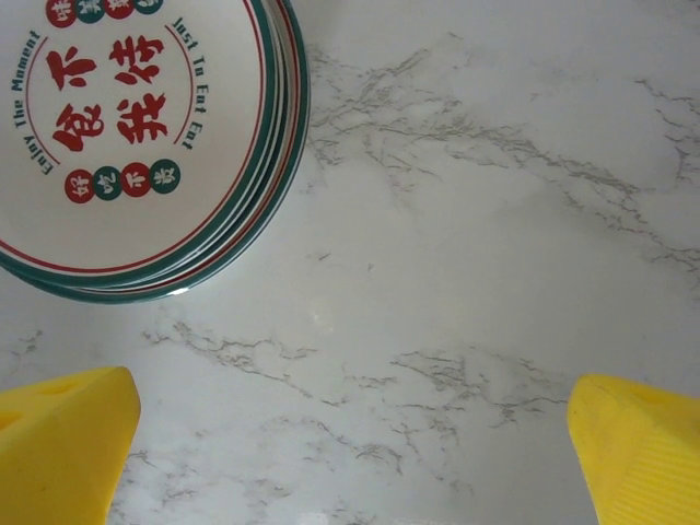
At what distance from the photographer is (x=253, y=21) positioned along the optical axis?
187 mm

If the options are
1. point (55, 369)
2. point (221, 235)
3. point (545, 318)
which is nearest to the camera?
point (221, 235)

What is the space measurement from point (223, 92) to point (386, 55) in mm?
86

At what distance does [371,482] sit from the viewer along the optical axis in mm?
228

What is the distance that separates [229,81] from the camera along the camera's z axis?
19.4 centimetres

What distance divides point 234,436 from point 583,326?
0.634 ft

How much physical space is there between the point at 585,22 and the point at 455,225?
4.66 inches

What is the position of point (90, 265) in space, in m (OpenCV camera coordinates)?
(-0.122, 0.002, 0.201)

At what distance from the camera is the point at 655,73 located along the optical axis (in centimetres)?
20.7

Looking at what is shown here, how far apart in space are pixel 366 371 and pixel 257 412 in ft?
0.212

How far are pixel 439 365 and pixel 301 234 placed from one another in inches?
3.92

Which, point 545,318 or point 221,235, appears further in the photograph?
point 545,318

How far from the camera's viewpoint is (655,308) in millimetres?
210

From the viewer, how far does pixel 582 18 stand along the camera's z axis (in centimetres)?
21.0

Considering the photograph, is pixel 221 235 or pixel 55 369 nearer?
pixel 221 235

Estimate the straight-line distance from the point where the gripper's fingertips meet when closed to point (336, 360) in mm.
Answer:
135

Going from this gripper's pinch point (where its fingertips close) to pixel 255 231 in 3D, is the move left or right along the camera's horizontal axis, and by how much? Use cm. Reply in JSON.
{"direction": "left", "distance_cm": 4.4}

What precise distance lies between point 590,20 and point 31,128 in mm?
281

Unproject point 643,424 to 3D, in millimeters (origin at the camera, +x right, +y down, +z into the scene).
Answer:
(50, 28, 72)

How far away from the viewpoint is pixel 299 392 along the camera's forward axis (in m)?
0.230

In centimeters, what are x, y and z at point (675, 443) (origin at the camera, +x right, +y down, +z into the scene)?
(5.0, 2.8, 6.5)

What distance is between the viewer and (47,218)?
208mm

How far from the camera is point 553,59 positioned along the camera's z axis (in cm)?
21.2

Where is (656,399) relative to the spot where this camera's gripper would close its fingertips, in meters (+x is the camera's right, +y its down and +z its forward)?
(0.057, -0.004, -0.016)

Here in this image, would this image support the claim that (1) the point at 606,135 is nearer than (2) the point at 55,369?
Yes

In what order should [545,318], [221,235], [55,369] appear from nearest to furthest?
[221,235] → [545,318] → [55,369]

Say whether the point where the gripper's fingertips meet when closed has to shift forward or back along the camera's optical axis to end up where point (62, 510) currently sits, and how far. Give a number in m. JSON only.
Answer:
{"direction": "back", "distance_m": 0.021}
